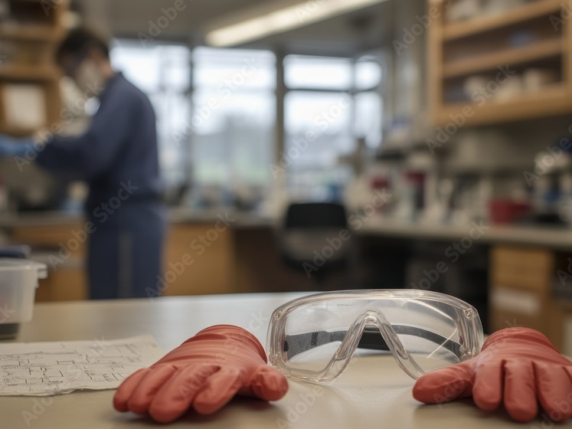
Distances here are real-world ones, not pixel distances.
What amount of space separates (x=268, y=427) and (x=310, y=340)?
0.63 feet

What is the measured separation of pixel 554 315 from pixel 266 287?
2.68 m

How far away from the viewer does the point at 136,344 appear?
0.91 meters

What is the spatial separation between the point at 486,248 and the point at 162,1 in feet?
16.9

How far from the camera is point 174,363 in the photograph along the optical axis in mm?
615

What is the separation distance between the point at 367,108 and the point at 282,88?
1090mm

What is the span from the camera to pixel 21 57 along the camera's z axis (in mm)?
4391

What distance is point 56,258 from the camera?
3127 mm

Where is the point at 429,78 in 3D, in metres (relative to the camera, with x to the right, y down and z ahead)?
(0.88, -0.83, 4.34)

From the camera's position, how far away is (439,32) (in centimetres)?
423

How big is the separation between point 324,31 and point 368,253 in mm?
4467

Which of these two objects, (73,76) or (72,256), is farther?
(72,256)

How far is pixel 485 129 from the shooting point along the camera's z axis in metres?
4.12

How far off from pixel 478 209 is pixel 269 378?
11.7 feet

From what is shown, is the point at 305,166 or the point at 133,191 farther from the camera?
the point at 305,166

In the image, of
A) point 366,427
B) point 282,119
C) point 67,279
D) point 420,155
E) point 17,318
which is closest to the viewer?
point 366,427

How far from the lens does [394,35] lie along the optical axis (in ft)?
26.7

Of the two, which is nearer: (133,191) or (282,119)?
(133,191)

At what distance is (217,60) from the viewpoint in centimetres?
873

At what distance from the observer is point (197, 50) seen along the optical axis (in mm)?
8552

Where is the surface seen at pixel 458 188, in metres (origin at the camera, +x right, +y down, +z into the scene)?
(1.05, -0.16, 4.32)

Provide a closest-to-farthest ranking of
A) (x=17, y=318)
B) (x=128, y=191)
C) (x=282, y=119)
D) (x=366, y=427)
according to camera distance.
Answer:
(x=366, y=427) → (x=17, y=318) → (x=128, y=191) → (x=282, y=119)

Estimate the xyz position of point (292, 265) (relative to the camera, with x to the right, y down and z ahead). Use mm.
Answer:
(43, 319, 4415)
